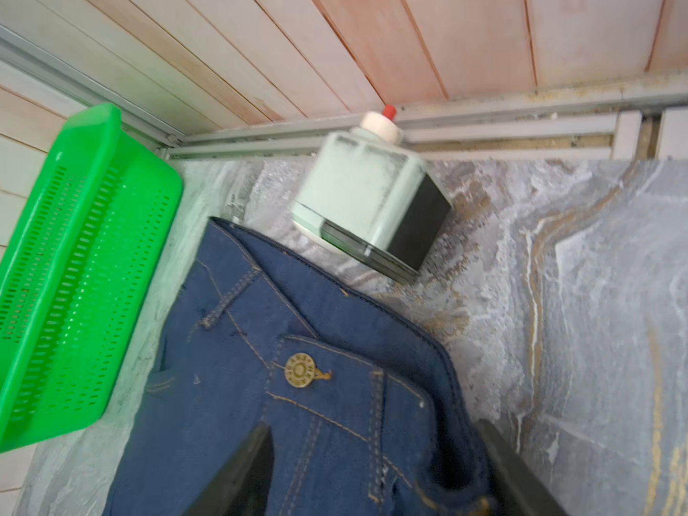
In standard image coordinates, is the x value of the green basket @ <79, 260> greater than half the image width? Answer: No.
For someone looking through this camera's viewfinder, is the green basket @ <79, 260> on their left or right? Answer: Left.
